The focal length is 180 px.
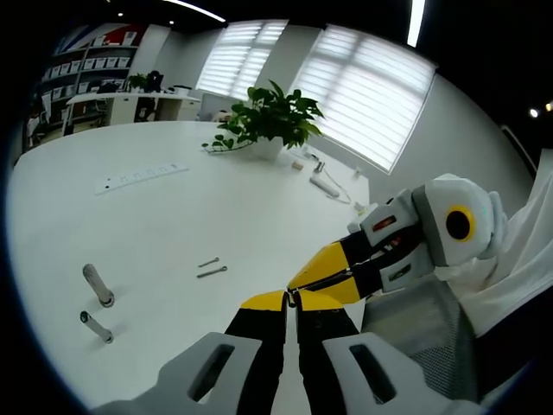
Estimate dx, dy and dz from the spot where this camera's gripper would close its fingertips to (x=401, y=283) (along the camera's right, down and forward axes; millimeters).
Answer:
(91, 2, 9)

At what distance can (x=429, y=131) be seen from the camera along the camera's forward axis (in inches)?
63.67

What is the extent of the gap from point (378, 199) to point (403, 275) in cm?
227.4

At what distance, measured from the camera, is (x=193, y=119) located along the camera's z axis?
2.518 m

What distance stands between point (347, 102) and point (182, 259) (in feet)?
8.016

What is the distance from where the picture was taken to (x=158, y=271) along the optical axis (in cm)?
20.7

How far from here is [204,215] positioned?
1.152 feet

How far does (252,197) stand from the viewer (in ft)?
1.620

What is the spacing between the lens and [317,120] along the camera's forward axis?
86.47 inches

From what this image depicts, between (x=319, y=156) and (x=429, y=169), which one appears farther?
(x=429, y=169)

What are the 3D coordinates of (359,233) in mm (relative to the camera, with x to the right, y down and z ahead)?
(55, 17, 132)

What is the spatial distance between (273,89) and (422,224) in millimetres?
2794

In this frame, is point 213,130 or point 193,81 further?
point 193,81

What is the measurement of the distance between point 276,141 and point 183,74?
180.12 inches

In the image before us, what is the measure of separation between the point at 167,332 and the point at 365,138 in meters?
2.413

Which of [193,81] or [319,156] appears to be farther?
[193,81]

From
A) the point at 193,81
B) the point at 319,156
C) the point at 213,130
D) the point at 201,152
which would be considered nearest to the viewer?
the point at 201,152

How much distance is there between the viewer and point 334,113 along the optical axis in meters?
2.076

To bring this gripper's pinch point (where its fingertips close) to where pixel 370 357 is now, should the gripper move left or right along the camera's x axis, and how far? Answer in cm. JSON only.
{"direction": "right", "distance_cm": 2.6}

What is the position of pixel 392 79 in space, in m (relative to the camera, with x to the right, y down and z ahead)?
(1.344, -1.694, 1.609)

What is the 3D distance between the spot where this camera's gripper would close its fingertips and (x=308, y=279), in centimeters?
1.7

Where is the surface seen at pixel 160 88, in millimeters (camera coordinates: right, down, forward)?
(-2277, -2182, 2112)

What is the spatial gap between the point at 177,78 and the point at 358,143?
463.5 centimetres

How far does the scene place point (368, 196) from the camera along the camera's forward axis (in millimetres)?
1096

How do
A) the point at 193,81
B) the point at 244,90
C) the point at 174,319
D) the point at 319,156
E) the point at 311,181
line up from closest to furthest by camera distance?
1. the point at 174,319
2. the point at 311,181
3. the point at 319,156
4. the point at 244,90
5. the point at 193,81

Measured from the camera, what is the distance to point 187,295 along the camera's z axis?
0.204 metres

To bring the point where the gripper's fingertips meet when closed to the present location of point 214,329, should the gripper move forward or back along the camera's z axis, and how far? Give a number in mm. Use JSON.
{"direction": "forward", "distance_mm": 68}
